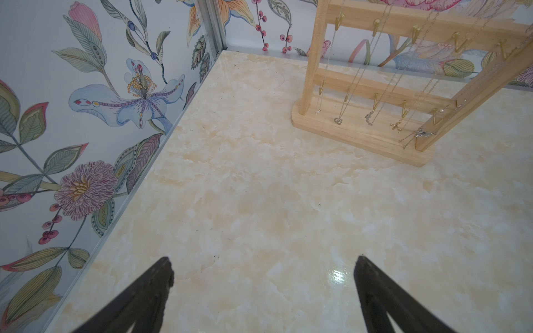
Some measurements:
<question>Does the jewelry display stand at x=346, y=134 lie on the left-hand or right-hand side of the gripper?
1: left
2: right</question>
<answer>2</answer>
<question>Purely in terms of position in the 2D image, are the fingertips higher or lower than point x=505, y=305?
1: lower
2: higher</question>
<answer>2</answer>
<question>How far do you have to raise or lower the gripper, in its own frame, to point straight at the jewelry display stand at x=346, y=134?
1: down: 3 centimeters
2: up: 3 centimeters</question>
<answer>1</answer>
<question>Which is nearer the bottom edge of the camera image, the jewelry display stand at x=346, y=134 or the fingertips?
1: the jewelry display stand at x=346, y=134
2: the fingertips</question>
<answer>2</answer>
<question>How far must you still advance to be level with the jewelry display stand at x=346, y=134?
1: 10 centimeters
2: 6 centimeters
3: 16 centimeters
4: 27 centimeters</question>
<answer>4</answer>
